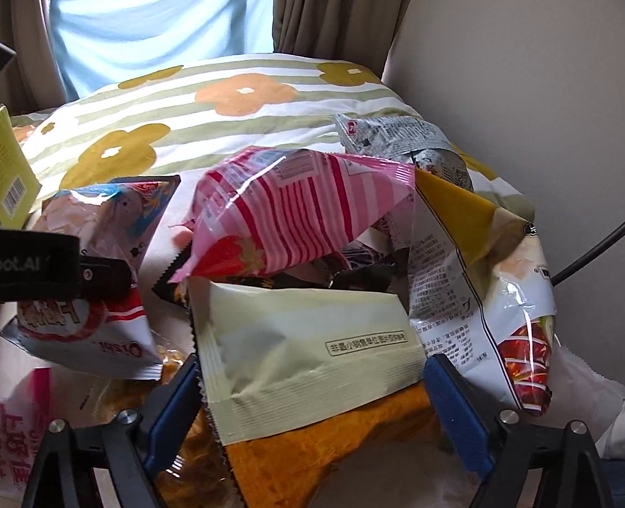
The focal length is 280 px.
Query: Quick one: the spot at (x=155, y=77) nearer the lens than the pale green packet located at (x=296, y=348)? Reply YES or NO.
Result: NO.
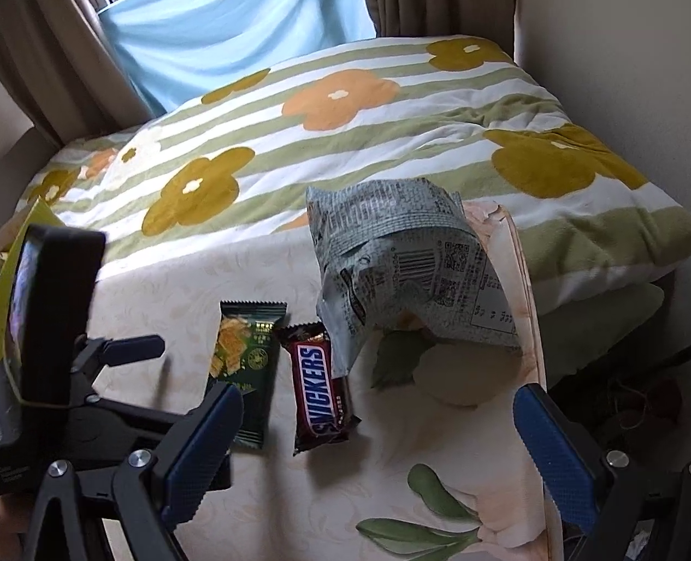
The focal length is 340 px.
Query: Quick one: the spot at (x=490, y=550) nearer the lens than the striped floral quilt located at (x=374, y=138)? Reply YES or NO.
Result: YES.
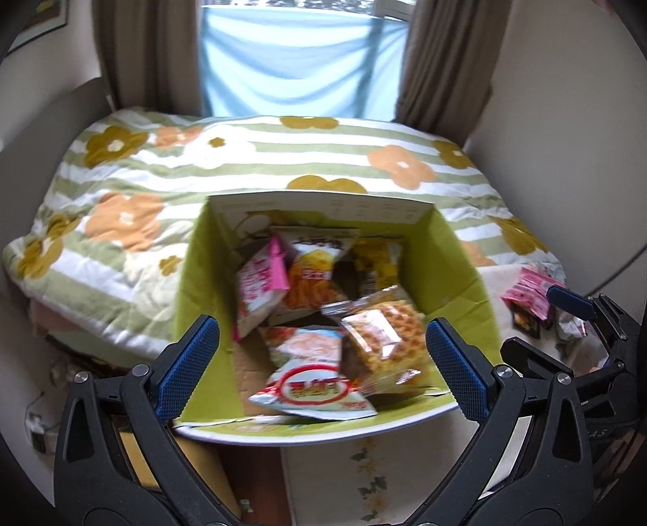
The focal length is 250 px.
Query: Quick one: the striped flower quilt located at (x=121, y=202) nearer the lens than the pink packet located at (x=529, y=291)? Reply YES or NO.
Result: NO.
